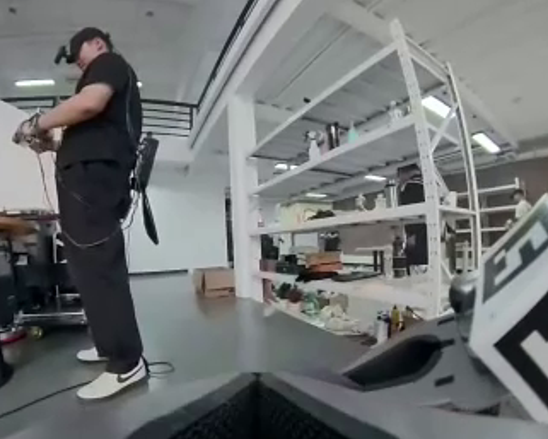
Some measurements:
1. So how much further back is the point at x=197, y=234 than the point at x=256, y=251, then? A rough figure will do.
About 312 centimeters.
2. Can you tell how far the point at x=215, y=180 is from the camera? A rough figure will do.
About 621 centimeters.
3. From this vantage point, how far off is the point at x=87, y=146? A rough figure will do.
About 87 centimeters.
